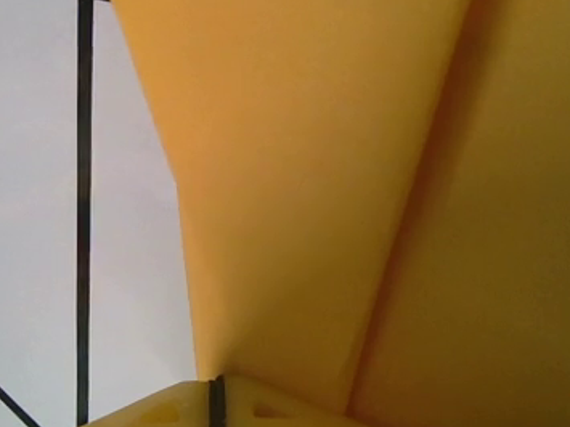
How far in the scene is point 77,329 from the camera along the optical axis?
0.390 ft

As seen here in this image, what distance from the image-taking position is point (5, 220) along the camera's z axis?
12.6cm

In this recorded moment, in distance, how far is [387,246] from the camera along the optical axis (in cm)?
7.3

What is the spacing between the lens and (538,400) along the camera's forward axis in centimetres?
6.9

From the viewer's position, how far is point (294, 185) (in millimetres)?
77

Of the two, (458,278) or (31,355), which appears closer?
(458,278)

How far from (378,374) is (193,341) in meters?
0.032

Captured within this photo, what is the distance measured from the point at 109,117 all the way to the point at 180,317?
3.3 cm

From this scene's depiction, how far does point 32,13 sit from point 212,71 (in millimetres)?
44

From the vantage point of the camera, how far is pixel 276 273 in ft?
0.271

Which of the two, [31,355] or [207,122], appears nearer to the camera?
[207,122]

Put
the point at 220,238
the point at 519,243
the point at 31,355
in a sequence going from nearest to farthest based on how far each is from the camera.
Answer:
the point at 519,243 → the point at 220,238 → the point at 31,355

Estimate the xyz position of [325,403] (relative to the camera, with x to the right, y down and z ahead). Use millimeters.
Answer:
(5, 25, 85)

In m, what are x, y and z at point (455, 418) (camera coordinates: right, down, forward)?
(0.019, 0.023, 0.075)

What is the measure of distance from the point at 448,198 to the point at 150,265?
2.02 inches

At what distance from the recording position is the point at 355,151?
0.071 meters

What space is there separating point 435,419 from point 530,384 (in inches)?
0.50

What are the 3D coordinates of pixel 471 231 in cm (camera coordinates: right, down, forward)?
(1.9, 0.2, 6.7)

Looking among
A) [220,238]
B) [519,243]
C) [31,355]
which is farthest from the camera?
[31,355]

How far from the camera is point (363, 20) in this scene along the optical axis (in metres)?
0.065

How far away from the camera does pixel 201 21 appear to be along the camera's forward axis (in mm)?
78
